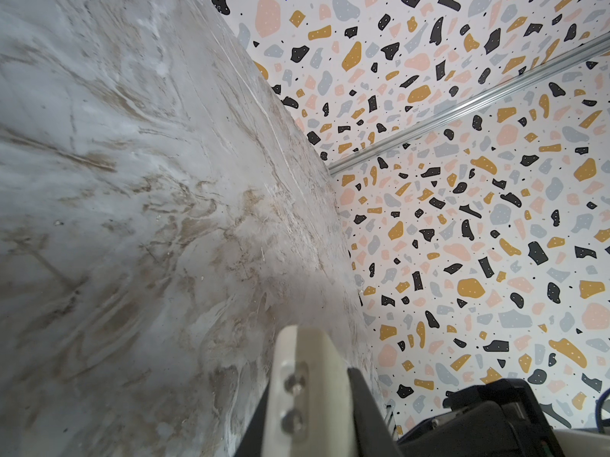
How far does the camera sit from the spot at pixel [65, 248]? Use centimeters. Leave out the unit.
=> 14.7
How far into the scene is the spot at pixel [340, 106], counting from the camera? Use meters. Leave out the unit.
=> 0.723
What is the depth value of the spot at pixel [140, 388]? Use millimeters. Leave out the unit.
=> 157
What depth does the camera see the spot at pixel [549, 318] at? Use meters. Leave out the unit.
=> 0.618
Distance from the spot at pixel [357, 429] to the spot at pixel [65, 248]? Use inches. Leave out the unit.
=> 6.8
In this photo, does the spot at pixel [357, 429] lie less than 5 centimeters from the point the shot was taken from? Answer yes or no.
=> no
